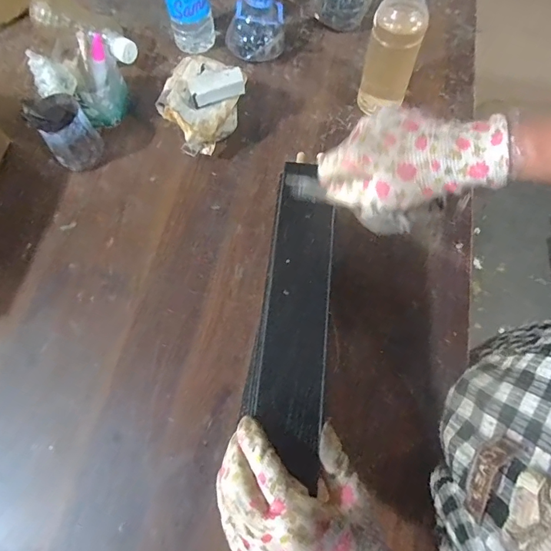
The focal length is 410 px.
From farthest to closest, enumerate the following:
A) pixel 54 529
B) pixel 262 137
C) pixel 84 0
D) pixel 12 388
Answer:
pixel 84 0
pixel 262 137
pixel 12 388
pixel 54 529

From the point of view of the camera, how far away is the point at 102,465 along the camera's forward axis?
1.372ft

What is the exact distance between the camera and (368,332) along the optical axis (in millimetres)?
463

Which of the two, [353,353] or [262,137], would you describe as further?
[262,137]

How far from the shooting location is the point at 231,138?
57.3 centimetres

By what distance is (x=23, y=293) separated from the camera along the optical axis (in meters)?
0.49

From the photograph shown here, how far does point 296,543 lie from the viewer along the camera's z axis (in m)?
0.24

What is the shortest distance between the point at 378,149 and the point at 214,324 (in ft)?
0.88

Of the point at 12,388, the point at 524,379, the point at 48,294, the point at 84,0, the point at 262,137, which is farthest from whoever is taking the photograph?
the point at 84,0

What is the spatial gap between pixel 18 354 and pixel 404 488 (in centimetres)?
43.2

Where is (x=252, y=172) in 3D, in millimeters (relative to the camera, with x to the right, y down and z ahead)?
(-31, -141, 554)

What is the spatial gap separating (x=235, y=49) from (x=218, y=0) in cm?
15.4

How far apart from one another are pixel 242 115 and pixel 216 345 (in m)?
0.33

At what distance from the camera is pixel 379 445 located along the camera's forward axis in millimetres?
417

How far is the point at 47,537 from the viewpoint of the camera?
1.295 ft

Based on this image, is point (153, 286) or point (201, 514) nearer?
point (201, 514)

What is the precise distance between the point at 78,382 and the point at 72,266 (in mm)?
144

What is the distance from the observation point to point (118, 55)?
23.53 inches

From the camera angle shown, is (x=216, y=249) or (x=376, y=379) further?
(x=216, y=249)

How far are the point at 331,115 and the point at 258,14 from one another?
17.5 centimetres

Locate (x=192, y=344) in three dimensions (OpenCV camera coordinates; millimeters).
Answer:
(-94, 78, 462)

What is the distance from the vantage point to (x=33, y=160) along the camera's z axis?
0.56 m

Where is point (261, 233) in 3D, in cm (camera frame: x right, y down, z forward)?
(-1.8, -5.2, 51.3)
